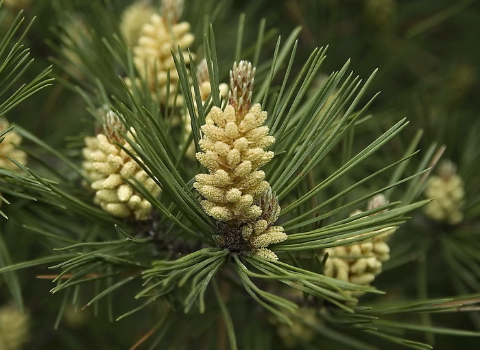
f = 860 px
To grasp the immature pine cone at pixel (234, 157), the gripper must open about 1 inch.
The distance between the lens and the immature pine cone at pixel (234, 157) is 13 inches.
